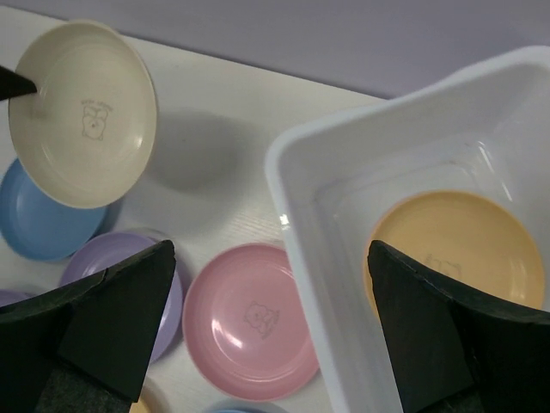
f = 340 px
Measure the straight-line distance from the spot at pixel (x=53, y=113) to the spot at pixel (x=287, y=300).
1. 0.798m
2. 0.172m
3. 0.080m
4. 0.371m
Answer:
4.
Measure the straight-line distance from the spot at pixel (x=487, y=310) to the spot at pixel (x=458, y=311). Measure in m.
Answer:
0.006m.
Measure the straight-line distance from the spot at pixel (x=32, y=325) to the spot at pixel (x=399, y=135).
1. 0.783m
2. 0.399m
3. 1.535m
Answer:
2.
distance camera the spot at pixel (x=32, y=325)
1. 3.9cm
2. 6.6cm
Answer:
2.
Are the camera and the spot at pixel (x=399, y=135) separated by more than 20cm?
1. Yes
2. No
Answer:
1.
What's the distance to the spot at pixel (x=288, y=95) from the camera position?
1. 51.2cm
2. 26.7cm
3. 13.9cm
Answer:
1.
